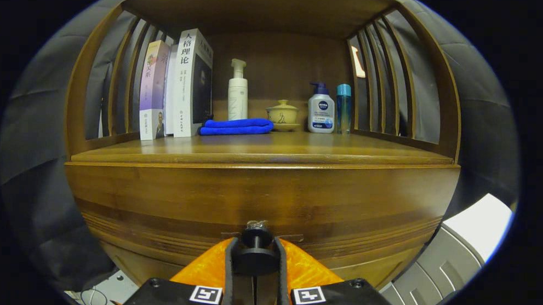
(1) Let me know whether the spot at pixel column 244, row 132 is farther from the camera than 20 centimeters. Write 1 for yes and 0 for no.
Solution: 1
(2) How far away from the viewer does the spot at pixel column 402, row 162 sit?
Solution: 14.4 centimeters.
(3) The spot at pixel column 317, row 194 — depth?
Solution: Somewhere near 13.9 centimeters.
